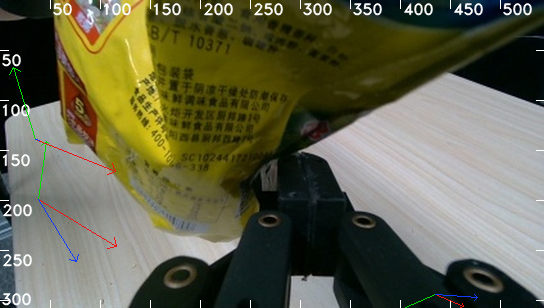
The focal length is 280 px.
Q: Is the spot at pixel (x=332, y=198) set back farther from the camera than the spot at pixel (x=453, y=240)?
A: Nope.
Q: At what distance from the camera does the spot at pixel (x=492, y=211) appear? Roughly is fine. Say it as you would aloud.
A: Twenty-six centimetres.
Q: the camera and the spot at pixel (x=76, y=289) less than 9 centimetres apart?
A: Nope.
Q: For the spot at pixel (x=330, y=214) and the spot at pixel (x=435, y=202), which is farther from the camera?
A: The spot at pixel (x=435, y=202).
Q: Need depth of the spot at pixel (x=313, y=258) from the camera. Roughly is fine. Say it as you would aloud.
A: Eight centimetres.
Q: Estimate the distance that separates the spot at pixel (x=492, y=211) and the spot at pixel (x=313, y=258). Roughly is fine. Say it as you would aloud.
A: Twenty-six centimetres.
